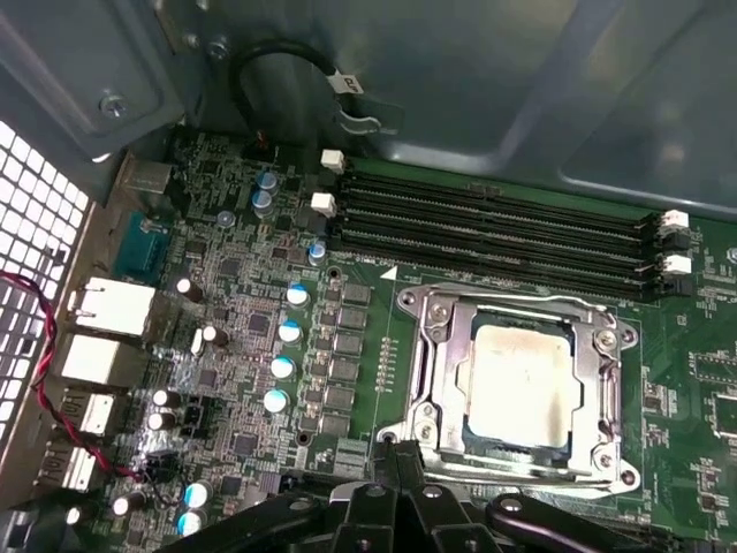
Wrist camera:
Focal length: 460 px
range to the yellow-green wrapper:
not in this picture
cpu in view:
yes
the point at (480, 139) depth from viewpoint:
192 mm
